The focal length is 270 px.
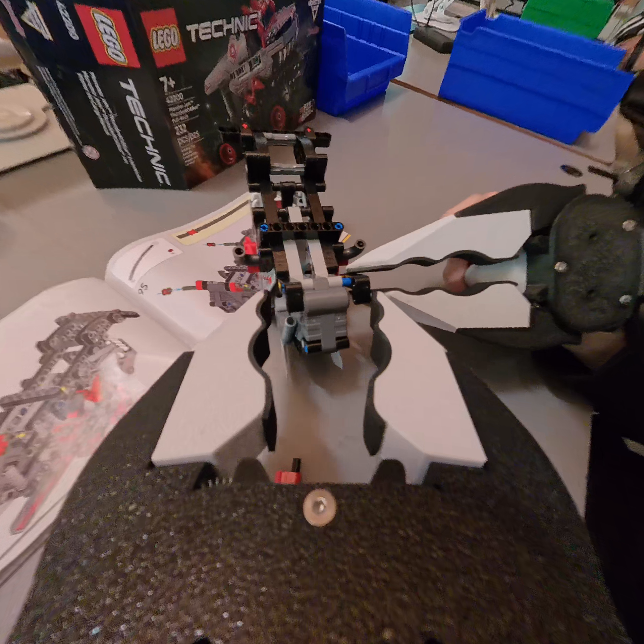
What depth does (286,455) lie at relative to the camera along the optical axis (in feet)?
0.568

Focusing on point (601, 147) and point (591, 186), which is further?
point (601, 147)

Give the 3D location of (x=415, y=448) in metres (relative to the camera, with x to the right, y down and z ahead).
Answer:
(0.022, 0.030, 0.064)

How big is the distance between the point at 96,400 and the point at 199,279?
0.349 ft

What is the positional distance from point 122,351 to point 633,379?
347mm

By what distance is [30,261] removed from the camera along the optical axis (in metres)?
0.225

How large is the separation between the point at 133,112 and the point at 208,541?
1.058 feet

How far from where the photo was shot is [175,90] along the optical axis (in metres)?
0.235

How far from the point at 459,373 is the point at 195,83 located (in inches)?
12.75

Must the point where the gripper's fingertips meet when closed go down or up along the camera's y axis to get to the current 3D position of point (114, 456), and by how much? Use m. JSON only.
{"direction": "down", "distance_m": 0.045}

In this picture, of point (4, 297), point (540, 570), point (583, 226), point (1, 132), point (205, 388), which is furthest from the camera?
point (1, 132)

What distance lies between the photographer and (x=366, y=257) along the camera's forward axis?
15.4 cm

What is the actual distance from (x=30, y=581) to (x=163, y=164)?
1.042 ft

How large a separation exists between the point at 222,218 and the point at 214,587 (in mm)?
296

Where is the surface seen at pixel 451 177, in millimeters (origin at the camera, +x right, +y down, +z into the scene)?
(185, -205, 384)

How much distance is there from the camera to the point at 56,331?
18.0 cm

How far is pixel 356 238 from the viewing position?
0.291 m

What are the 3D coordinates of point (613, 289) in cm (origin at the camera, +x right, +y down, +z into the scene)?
(15.8, -1.8, 14.7)

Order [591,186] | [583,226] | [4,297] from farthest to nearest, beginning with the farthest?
[591,186] → [4,297] → [583,226]

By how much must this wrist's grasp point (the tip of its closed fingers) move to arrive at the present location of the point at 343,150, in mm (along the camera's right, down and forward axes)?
(31, -232, 235)

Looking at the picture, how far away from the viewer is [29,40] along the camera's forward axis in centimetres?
19.3

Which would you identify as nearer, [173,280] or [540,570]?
[540,570]

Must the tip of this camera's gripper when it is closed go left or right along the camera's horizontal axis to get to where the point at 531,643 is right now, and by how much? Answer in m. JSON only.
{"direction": "right", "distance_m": 0.028}

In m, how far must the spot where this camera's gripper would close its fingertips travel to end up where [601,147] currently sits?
0.712

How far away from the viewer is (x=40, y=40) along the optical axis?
0.194 m

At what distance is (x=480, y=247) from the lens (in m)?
0.148
